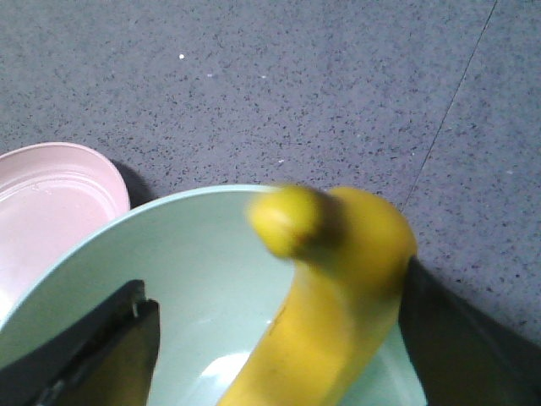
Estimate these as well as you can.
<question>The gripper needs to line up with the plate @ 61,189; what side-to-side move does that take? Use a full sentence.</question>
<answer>I need to move sideways to line up with the plate @ 61,189, and the move is 6.8 in left.</answer>
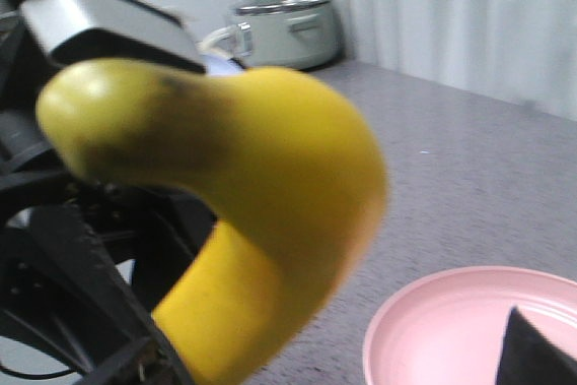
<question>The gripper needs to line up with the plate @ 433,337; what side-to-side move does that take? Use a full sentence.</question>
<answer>I need to move sideways to line up with the plate @ 433,337, and the move is 3.2 in right.</answer>
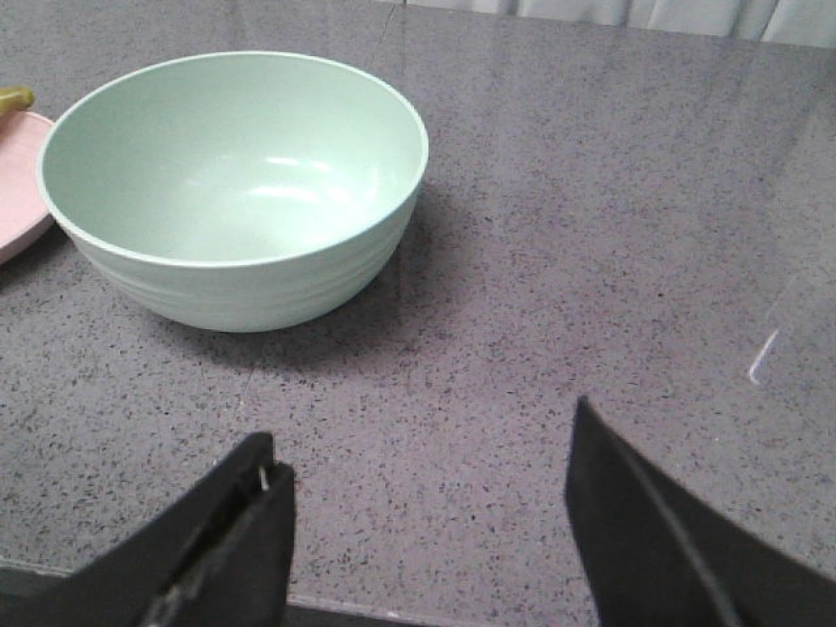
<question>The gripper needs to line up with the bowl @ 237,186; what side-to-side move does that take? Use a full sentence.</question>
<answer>I need to move sideways to line up with the bowl @ 237,186, and the move is 4.9 in left.</answer>
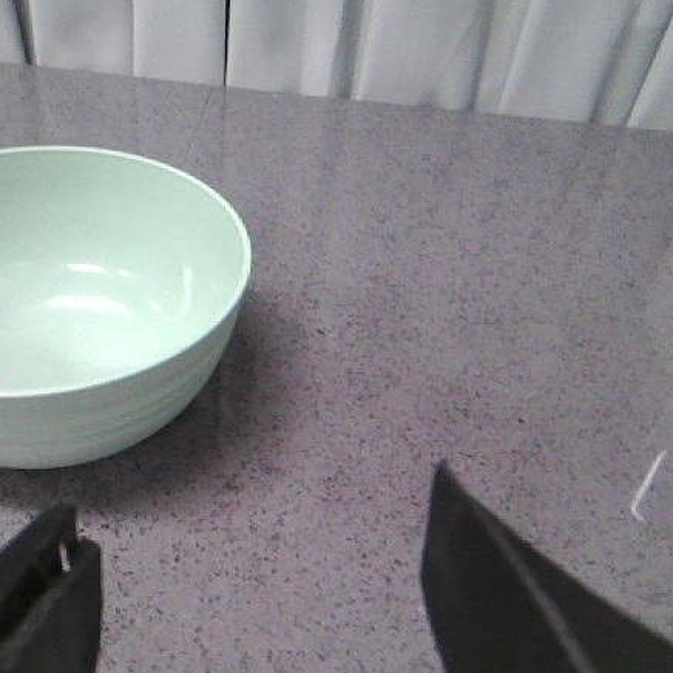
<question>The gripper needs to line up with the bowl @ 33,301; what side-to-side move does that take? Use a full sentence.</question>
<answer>I need to move sideways to line up with the bowl @ 33,301, and the move is 5.1 in left.</answer>
